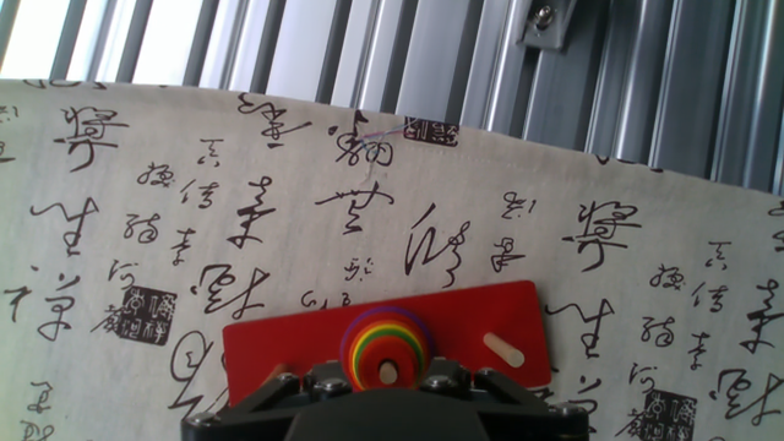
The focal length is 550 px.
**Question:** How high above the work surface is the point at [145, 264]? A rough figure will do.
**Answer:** 0.00 m

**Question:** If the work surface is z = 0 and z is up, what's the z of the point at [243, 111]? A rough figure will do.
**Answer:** 0.02 m

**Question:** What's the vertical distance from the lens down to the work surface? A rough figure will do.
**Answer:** 0.33 m

